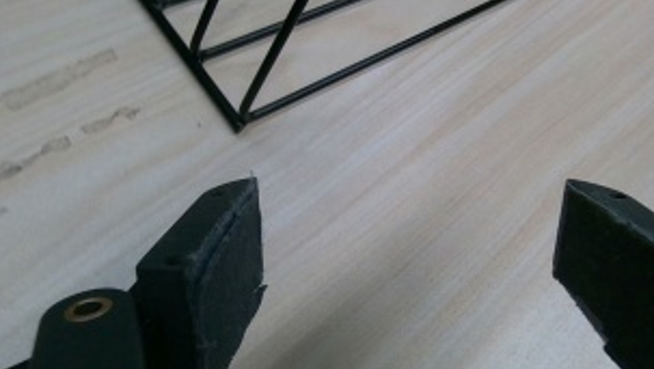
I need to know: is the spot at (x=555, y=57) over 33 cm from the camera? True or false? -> False.
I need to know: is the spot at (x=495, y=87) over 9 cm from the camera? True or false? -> True.
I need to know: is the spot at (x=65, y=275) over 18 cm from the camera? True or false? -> False.
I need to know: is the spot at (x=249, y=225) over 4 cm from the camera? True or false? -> True.
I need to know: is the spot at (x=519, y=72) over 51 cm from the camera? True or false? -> False.
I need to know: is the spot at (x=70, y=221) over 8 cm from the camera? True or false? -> True.
